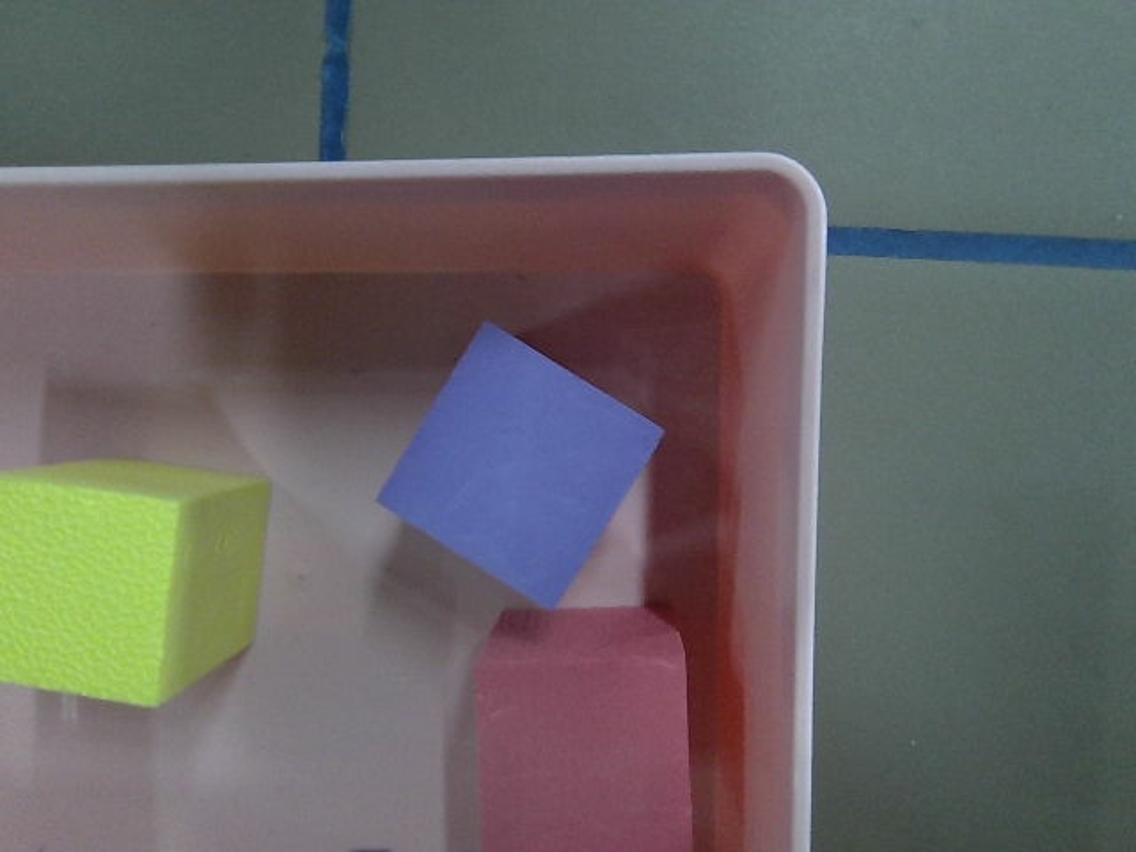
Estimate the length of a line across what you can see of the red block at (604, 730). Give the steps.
Real span ≈ 5.9 cm
Edges: (479, 735), (685, 728)
Span in the image = √((685 - 479)² + (735 - 728)²) = 206 px
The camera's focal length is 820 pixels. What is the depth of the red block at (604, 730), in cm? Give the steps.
Depth = focal length · real span / span in the image = 820 · 5.9 / 206 = 23.5 cm
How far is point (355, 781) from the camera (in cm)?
30.2
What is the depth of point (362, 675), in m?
0.300
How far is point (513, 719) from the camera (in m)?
0.236
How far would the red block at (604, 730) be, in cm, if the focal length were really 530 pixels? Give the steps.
Depth = focal length · real span / span in the image = 530 · 5.9 / 206 = 15.2 cm
